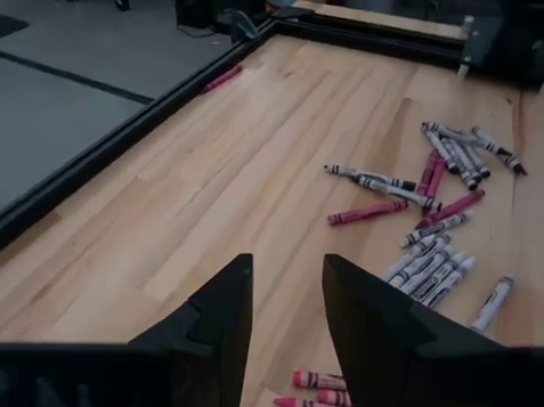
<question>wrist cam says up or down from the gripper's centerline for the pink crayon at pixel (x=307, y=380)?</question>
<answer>down</answer>
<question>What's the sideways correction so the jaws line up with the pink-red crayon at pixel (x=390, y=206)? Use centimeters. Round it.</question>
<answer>right: 11 cm</answer>
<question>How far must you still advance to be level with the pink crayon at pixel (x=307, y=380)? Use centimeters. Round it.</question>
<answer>9 cm</answer>
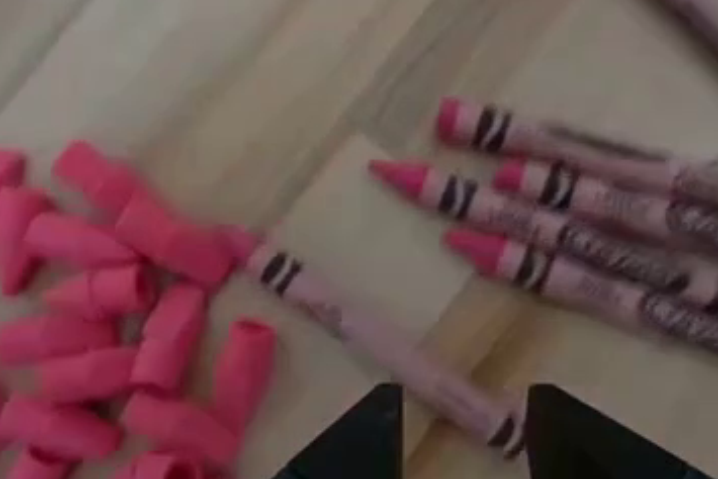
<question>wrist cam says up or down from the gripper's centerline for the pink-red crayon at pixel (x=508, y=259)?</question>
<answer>up</answer>
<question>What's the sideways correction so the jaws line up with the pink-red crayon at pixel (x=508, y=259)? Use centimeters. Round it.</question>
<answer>right: 1 cm</answer>
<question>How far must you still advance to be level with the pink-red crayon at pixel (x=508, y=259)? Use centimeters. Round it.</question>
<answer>4 cm</answer>
